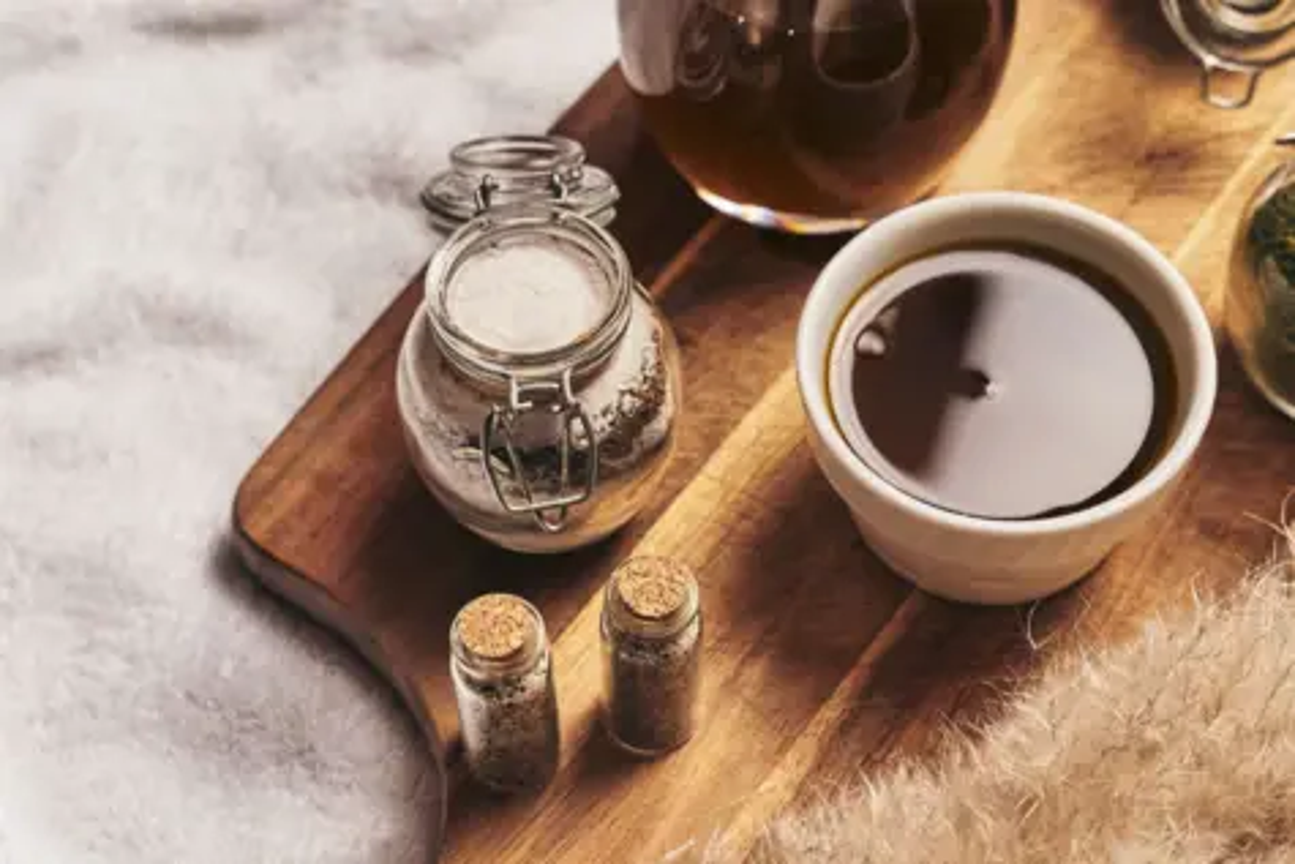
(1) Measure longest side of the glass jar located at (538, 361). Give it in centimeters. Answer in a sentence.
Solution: Measured end to end, the glass jar located at (538, 361) is approximately 9.4 centimetres.
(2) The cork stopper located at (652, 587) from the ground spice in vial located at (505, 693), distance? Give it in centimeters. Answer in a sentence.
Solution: The distance from the cork stopper located at (652, 587) to the ground spice in vial located at (505, 693) is 4.0 centimetres.
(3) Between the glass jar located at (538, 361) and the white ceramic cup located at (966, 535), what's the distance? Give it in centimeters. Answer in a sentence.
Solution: The vector from the glass jar located at (538, 361) to the white ceramic cup located at (966, 535) has a length of 10.1 centimetres.
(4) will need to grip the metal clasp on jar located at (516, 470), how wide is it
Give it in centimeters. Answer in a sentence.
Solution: Measured across, the metal clasp on jar located at (516, 470) comes to 2.5 centimetres.
